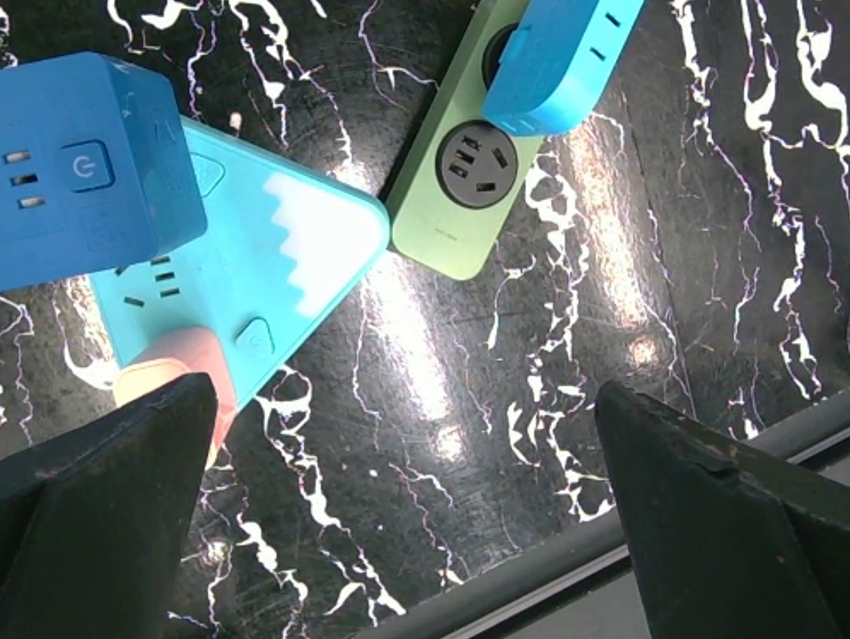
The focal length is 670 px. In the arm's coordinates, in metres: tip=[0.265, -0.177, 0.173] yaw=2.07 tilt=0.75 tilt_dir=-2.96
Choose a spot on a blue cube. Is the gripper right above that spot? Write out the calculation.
Blue cube: at (58, 170)
Spot straight below the gripper: (325, 313)
Gap right in the picture ≈ -0.082 m
Gap up in the picture ≈ 0.052 m
Picture right, in the arm's axes = (cos(yaw), sin(yaw)) = (cos(2.07), sin(2.07)) = (-0.479, 0.878)
Picture up, in the arm's axes = (-sin(yaw), cos(yaw)) = (-0.878, -0.479)
Move = gap right · picture right + gap up · picture up = -0.082 · (-0.479, 0.878) + 0.052 · (-0.878, -0.479) = (-0.006, -0.097) m
New position = tip + move = (0.265, -0.177) + (-0.006, -0.097) = (0.259, -0.274) m
Length of the move = √((-0.006)² + (-0.097)²) = 0.097 m
Lined up (within 0.02 m)? 0.097 ≥ 0.02, so no
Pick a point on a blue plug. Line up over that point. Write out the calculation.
Blue plug: at (558, 58)
Spot straight below the gripper: (325, 313)
Gap right in the picture ≈ 0.075 m
Gap up in the picture ≈ 0.094 m
Picture right, in the arm's axes = (cos(yaw), sin(yaw)) = (cos(2.07), sin(2.07)) = (-0.479, 0.878)
Picture up, in the arm's axes = (-sin(yaw), cos(yaw)) = (-0.878, -0.479)
Move = gap right · picture right + gap up · picture up = 0.075 · (-0.479, 0.878) + 0.094 · (-0.878, -0.479) = (-0.118, 0.021) m
New position = tip + move = (0.265, -0.177) + (-0.118, 0.021) = (0.147, -0.156) m
Length of the move = √((-0.118)² + 0.021²) = 0.120 m
Lined up before moving (within 0.02 m)? 0.120 ≥ 0.02, so no
